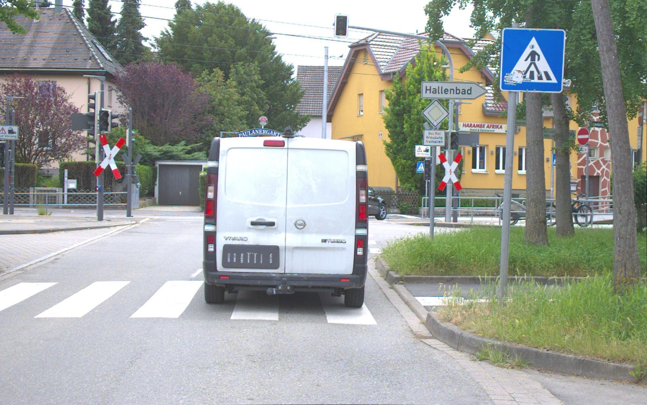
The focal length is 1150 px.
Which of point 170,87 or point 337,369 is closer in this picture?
point 337,369

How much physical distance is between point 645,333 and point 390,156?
5830 centimetres

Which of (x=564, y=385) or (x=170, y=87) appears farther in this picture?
(x=170, y=87)

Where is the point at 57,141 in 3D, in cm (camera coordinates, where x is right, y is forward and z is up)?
(-1363, 5964, 292)

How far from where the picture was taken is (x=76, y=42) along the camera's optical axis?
2688 inches

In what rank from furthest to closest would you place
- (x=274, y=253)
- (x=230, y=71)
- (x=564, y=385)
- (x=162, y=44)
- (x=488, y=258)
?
(x=162, y=44)
(x=230, y=71)
(x=488, y=258)
(x=274, y=253)
(x=564, y=385)

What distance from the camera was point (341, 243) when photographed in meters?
12.4

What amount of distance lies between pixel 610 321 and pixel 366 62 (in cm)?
6164

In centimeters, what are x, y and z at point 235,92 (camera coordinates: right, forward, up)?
(-520, 7028, 641)

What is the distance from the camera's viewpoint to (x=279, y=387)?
8200mm

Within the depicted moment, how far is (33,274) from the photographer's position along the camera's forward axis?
17309 mm

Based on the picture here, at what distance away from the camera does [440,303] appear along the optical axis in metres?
13.9

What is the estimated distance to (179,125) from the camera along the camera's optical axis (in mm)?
64627

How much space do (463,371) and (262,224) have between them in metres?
3.76

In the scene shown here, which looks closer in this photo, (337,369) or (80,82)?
(337,369)

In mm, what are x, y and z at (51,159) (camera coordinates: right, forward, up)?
(-14032, 59915, 2010)

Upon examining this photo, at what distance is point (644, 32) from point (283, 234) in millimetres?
8888

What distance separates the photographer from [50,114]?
58867 millimetres

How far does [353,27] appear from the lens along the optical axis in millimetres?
36233

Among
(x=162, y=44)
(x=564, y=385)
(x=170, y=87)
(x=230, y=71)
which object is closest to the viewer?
(x=564, y=385)

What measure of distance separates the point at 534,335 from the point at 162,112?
188 feet

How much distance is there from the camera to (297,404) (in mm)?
7629

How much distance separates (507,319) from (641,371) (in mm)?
2019
